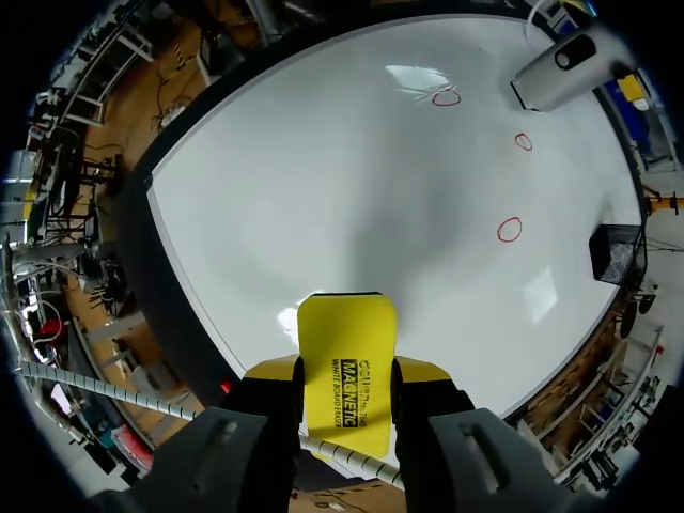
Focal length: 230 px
camera-to-point (x=213, y=224) distance (cm) ... 21.6
camera-to-eraser near (x=344, y=359) distance (cm) ... 9.6
camera-to-point (x=467, y=111) distance (cm) ... 18.6
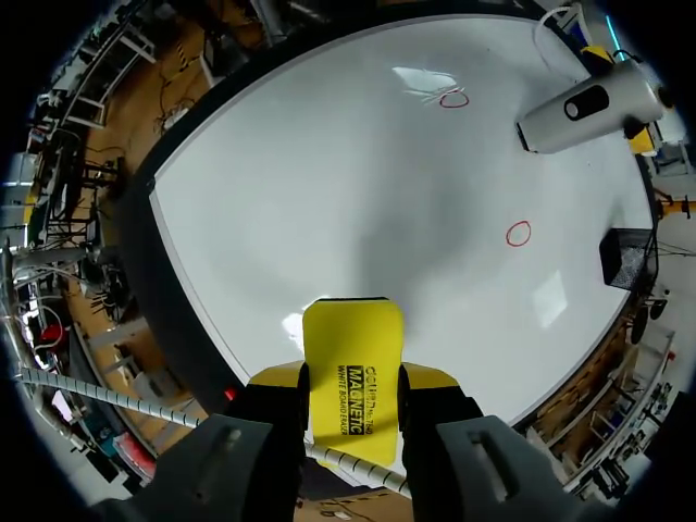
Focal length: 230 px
camera-to-yellow eraser near (x=350, y=348) distance (cm) ... 9.6
camera-to-point (x=269, y=139) distance (cm) ... 20.3
camera-to-point (x=231, y=91) distance (cm) ... 19.8
